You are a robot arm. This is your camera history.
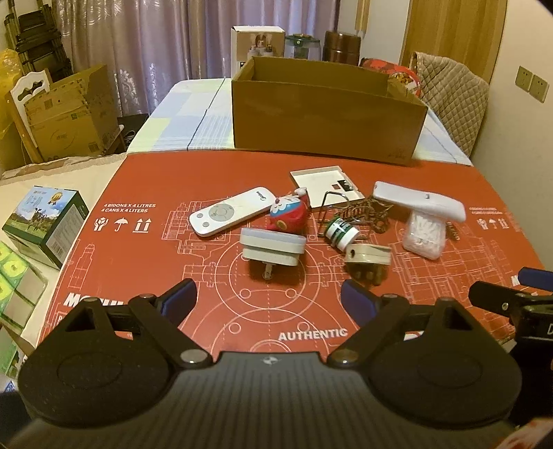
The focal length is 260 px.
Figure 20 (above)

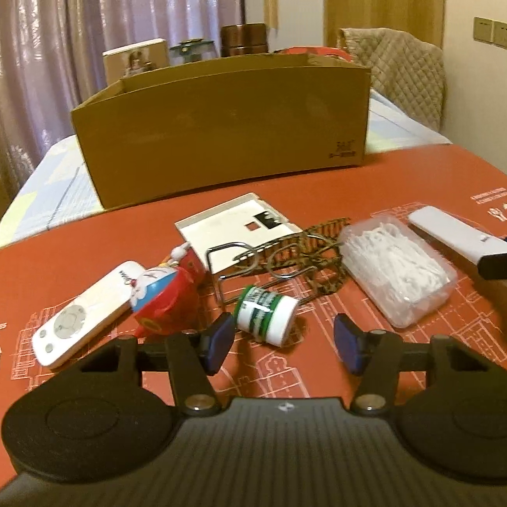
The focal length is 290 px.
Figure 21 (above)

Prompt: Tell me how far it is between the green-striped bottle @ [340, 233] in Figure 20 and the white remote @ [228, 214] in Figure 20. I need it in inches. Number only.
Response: 5.4

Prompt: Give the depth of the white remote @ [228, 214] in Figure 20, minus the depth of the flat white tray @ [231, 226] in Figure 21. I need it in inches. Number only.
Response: 1.8

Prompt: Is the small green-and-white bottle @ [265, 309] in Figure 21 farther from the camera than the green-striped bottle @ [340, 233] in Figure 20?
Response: no

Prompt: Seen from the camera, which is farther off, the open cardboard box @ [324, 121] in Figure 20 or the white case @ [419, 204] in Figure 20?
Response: open cardboard box

